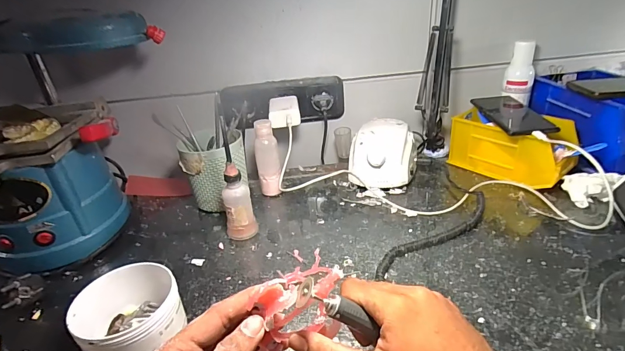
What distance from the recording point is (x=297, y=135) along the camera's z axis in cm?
68.1

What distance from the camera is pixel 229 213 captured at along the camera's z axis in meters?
0.486

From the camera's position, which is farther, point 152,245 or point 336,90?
point 336,90

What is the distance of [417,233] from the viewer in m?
0.484

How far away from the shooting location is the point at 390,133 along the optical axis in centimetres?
60.0

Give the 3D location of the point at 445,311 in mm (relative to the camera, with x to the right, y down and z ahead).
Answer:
(94, 96, 253)

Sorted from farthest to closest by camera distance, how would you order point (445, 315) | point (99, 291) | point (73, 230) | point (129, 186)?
1. point (129, 186)
2. point (73, 230)
3. point (99, 291)
4. point (445, 315)

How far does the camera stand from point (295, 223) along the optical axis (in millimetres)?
526

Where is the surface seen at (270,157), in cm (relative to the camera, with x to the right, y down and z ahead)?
(-6.6, -2.9, 57.0)

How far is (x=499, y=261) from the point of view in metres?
0.428

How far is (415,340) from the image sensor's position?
0.230 meters

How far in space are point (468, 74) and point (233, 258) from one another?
537mm

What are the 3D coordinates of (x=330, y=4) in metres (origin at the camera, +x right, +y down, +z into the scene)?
(0.031, -0.284, 0.594)

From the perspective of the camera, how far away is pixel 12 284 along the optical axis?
1.323 feet

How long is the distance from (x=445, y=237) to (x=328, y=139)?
0.315m

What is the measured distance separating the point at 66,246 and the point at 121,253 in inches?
2.61

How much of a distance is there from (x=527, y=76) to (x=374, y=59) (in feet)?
0.905

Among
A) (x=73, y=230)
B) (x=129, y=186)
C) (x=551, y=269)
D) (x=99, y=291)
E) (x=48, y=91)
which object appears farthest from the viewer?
(x=129, y=186)

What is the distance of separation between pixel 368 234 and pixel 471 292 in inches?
5.84

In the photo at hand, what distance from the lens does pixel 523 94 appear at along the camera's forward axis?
25.65 inches

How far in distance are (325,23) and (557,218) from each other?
1.501 feet

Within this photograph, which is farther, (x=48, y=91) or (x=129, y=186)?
(x=129, y=186)

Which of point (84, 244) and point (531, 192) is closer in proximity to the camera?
point (84, 244)
